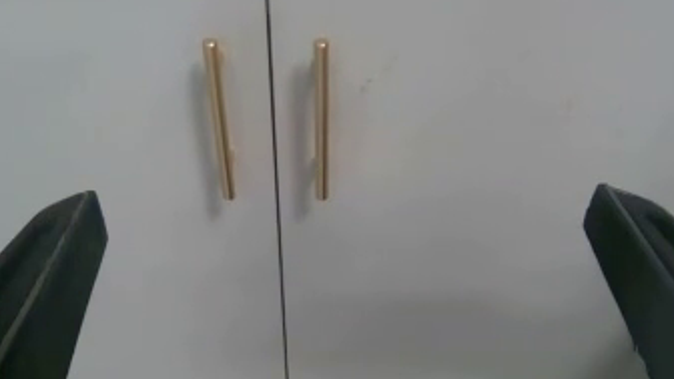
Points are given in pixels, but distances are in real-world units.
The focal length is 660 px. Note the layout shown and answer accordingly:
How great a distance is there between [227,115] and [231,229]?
5.27 inches

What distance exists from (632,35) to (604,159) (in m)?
0.123

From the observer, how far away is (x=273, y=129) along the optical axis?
0.574 m

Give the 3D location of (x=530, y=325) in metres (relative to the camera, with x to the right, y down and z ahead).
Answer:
(0.224, 0.159, 0.763)

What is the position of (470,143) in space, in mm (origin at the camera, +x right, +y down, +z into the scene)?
(116, -40, 591)

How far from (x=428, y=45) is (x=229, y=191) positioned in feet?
0.672

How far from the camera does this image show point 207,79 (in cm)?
49.8

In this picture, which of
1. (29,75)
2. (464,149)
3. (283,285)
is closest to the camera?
(29,75)

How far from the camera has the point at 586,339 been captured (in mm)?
784

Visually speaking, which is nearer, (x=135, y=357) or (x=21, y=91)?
(x=21, y=91)

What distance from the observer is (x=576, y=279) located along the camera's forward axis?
71.5cm

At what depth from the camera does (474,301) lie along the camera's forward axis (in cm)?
73.3

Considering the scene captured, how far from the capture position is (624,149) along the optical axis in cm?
60.5

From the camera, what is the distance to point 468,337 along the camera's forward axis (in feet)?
2.538

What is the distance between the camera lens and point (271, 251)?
26.34 inches

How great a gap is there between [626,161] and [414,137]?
20.0 centimetres

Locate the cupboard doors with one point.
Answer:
(263, 131)

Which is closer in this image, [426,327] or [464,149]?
[464,149]
